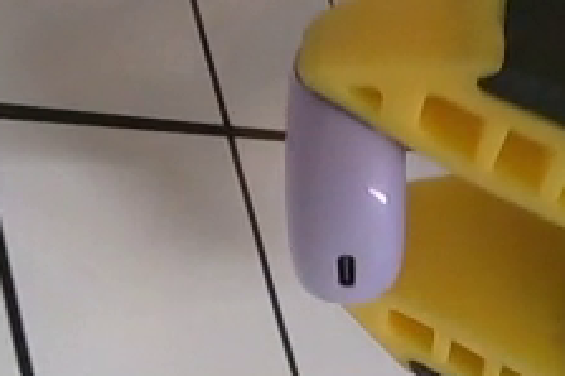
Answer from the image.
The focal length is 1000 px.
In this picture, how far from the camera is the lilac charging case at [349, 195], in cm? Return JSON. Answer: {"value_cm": 16.1}
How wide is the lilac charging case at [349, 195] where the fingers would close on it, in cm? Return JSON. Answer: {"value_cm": 1.9}
